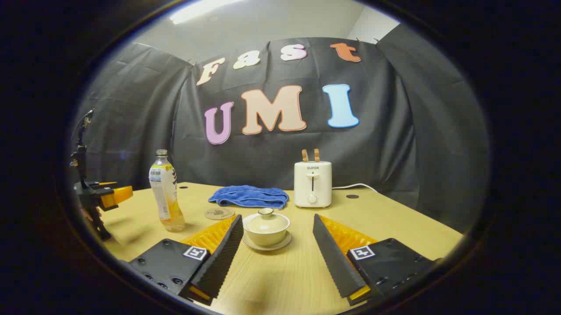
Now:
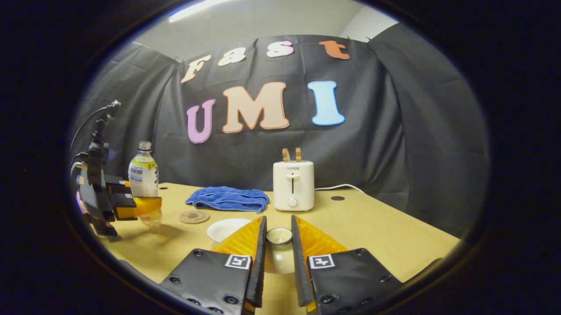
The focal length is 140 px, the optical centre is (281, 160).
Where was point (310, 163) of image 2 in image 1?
[328, 163]
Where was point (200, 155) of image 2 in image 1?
[219, 155]
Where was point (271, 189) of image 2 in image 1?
[290, 187]
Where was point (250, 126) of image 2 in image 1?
[269, 128]
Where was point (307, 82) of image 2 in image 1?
[322, 86]
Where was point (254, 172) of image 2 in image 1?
[273, 172]
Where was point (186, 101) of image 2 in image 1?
[204, 103]
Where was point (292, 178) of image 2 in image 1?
[313, 177]
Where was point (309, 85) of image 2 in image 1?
[324, 89]
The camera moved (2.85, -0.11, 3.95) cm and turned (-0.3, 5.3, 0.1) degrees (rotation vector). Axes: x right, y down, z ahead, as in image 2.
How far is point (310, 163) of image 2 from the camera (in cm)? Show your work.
In image 1: (328, 163)
Lens distortion: small
With the camera's turn undone = (328, 163) rotated by (0.3, -5.3, -0.1) degrees = (314, 162)
Disparity in x = 314 - 310 = 4 px, too small to triangulate
Depth by eye: about 45.5 cm
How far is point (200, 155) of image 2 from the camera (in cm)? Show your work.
In image 1: (219, 155)
Lens distortion: too large to triangulate
Depth by eye: about 79.8 cm
